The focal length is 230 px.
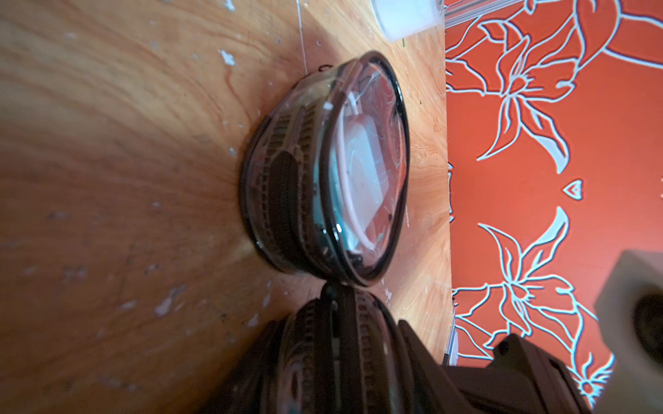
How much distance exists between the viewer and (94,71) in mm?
48

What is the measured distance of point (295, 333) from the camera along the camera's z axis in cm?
7.7

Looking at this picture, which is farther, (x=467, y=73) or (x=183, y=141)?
(x=467, y=73)

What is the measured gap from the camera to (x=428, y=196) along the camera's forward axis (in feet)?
1.05

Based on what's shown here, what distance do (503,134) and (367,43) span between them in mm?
600

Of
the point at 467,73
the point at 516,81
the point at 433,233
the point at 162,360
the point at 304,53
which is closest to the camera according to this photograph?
the point at 162,360

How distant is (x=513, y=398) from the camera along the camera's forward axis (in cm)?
9.2

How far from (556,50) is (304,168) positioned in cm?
75.7

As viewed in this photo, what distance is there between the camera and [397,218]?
0.12m

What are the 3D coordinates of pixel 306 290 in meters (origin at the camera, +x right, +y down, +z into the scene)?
(-0.013, 0.037, 0.103)

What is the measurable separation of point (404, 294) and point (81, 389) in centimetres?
22.5

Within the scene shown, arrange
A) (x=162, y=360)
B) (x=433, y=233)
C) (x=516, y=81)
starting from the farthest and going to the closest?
(x=516, y=81)
(x=433, y=233)
(x=162, y=360)

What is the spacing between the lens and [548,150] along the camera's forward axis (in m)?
0.55

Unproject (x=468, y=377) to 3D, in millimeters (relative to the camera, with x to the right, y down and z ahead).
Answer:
(56, 70, 98)

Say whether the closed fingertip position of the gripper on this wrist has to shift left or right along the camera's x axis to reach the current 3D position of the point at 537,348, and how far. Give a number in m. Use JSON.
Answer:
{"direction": "right", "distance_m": 0.104}

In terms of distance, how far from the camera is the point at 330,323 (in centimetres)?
7.7

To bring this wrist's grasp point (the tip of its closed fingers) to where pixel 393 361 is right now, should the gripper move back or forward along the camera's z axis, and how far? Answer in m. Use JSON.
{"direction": "back", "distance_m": 0.026}

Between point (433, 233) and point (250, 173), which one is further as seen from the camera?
point (433, 233)

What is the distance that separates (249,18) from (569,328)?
825 mm

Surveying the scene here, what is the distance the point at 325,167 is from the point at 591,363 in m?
0.83

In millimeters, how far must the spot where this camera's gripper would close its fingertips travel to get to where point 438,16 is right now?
240

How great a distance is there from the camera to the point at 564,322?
0.56 metres

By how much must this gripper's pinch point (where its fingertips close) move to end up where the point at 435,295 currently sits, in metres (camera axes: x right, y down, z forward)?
(0.160, 0.093, 0.277)

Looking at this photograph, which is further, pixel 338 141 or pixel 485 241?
pixel 485 241

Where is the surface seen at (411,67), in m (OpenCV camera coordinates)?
(0.080, -0.131, 0.245)

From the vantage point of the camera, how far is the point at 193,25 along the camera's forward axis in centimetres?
6.4

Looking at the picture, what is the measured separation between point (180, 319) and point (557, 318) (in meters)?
0.80
